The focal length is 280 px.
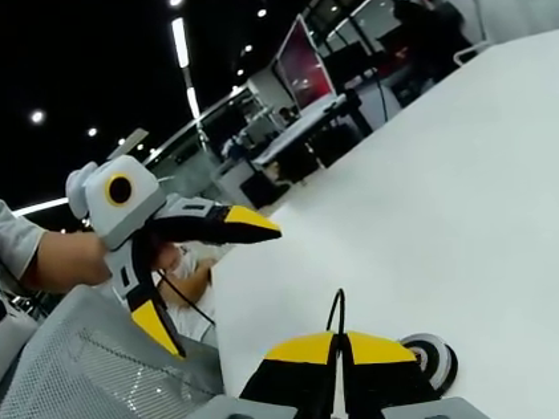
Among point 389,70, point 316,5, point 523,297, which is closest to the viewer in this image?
point 523,297

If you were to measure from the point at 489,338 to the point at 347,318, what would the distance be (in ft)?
0.393

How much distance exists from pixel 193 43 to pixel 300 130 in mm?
3518

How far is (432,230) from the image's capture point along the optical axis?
0.231 metres

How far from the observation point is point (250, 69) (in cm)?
481.8

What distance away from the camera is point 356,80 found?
2413 mm

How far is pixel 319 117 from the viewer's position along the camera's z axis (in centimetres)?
62.8

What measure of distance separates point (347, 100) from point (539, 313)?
25.23 inches

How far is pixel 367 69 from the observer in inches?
94.73

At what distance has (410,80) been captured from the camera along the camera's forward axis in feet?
5.800

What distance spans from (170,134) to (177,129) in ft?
0.533

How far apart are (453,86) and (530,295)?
25.90 inches

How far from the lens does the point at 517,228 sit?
0.509ft

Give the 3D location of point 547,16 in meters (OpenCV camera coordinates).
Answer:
(1.713, -1.326, 0.862)

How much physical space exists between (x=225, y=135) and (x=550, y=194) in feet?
13.184

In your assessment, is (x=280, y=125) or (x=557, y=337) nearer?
(x=557, y=337)

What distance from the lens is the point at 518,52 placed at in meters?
0.469

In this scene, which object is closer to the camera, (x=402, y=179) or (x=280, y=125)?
(x=402, y=179)

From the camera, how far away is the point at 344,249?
309 millimetres

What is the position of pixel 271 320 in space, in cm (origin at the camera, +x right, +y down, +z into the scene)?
(-1.2, 11.9, 28.6)

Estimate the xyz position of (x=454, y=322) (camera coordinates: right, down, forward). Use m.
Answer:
(0.107, 0.075, 0.142)

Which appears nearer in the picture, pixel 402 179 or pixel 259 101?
pixel 402 179

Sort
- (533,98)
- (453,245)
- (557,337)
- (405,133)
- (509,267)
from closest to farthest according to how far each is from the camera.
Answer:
(557,337) < (509,267) < (453,245) < (533,98) < (405,133)
